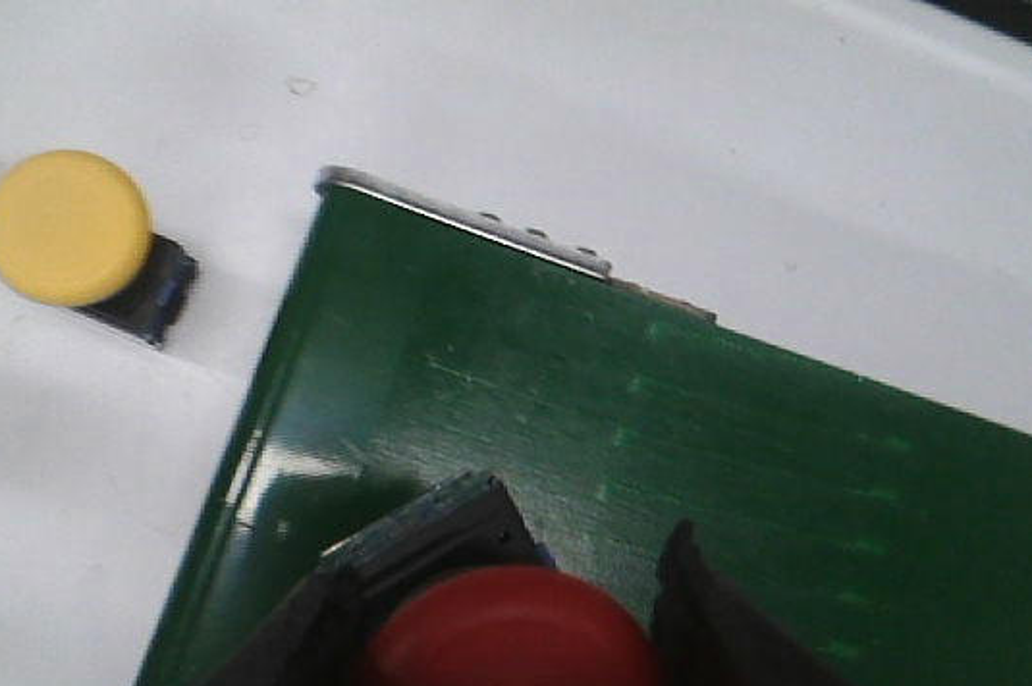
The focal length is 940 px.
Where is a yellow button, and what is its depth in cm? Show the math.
Pixel: (68, 226)
Edge pixels: (66, 151), (66, 305)
Apparent span = 305 − 151 = 154 px
Actual span ≈ 3.7 cm
Distance = focal length × actual span ÷ apparent span = 940 × 3.7 ÷ 154 = 22.6 cm
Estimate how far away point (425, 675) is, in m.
0.107
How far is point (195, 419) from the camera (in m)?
0.297
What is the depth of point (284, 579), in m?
0.234
